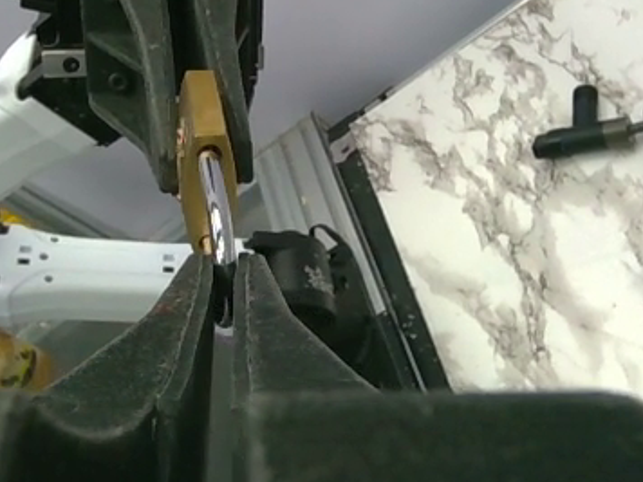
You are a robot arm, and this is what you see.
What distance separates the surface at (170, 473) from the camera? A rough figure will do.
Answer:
7cm.
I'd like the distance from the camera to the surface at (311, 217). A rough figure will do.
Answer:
76cm.
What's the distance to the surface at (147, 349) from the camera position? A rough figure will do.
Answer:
9cm.
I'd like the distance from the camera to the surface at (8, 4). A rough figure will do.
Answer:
62cm.
